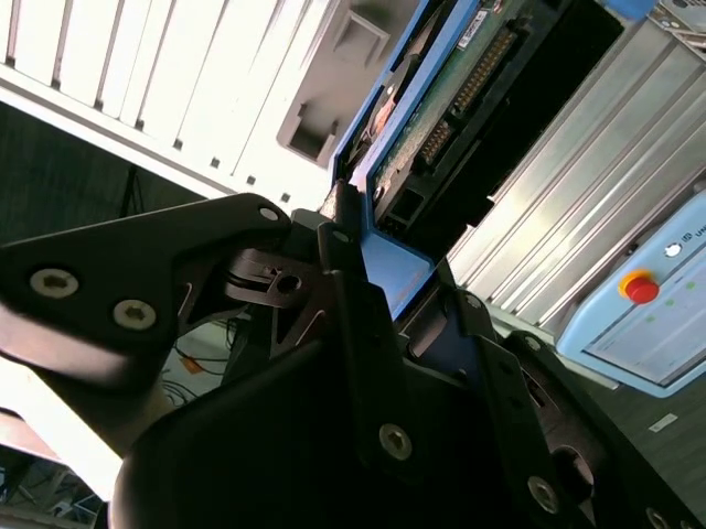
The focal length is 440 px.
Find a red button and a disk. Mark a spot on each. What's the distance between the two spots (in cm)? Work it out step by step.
Red button: at (640, 289), depth ≈ 45.5 cm
Disk: at (463, 77), depth ≈ 12.0 cm
Difference in the image plane ≈ 28.4 cm
Depth difference = 45.5 - 12.0 = 33.5 cm
Distance = √(difference in the image plane² + depth difference²) = √(28.4² + 33.5²) = 43.9 cm
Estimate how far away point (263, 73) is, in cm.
40.2
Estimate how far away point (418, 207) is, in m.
0.14
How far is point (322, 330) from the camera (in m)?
0.09
